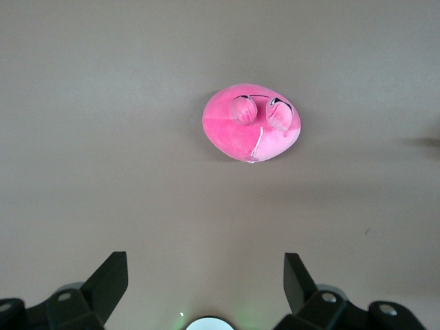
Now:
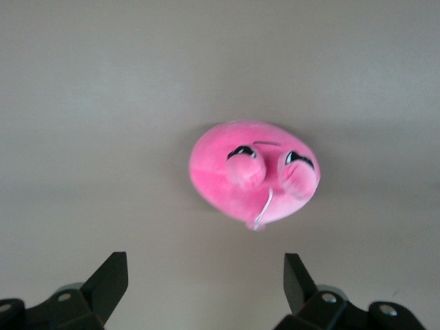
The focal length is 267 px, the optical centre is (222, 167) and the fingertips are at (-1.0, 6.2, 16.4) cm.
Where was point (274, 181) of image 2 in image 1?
[264, 122]
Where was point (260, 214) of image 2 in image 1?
[255, 148]
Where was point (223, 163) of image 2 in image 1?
[228, 110]
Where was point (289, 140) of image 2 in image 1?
[275, 95]
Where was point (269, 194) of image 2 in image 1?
[261, 131]
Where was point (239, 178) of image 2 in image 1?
[238, 113]
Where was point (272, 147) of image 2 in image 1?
[263, 98]
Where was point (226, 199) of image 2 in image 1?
[230, 139]
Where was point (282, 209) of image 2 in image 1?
[271, 145]
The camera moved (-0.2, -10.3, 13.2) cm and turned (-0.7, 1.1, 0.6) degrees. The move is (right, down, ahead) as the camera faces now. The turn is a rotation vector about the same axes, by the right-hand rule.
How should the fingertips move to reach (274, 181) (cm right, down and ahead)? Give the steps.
Match in image 1: (264, 122)
Lens distortion: small
Without the rotation = (264, 122) rotated by (0.7, -1.1, -0.6) degrees = (258, 118)
Disparity in y = 118 − 181 = -63 px
Pixels from centre = 118 − 167 = -49 px
Depth = (focal length × move down − pixels from centre × move ahead) ÷ disparity = (267 × (-10.3) − (-49) × 13.2) ÷ (-63) = (-2750.1 − (-646.8)) ÷ (-63) = -2103.3 ÷ (-63) = 33.4 cm
Right of the camera = (x − centre x) × depth ÷ focal length = (274 − 222) × 33.4 ÷ 267 = 6.5 cm
Down from the camera = (y − centre y) × depth ÷ focal length = (181 − 167) × 33.4 ÷ 267 = 1.8 cm
Offset = (right, down, depth) − fingertips = (6.5, 1.8, 33.4) − (-1.0, 6.2, 16.4) = (7.5, -4.4, 17.0) cm
Between the fingers? no
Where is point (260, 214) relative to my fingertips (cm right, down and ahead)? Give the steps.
Match in image 1: (255, 148)
Lens distortion: small
Without the rotation = (255, 148) rotated by (0.7, -1.1, -0.6) degrees = (250, 144)
Disparity in y = 144 − 214 = -70 px
Pixels from centre = 144 − 167 = -23 px
Depth = (focal length × move down − pixels from centre × move ahead) ÷ disparity = (267 × (-10.3) − (-23) × 13.2) ÷ (-70) = (-2750.1 − (-303.6)) ÷ (-70) = -2446.5 ÷ (-70) = 35.0 cm
Right of the camera = (x − centre x) × depth ÷ focal length = (260 − 222) × 35.0 ÷ 267 = 5.0 cm
Down from the camera = (y − centre y) × depth ÷ focal length = (214 − 167) × 35.0 ÷ 267 = 6.2 cm
Offset = (right, down, depth) − fingertips = (5.0, 6.2, 35.0) − (-1.0, 6.2, 16.4) = (6.0, 0.0, 18.6) cm
Between the fingers? no
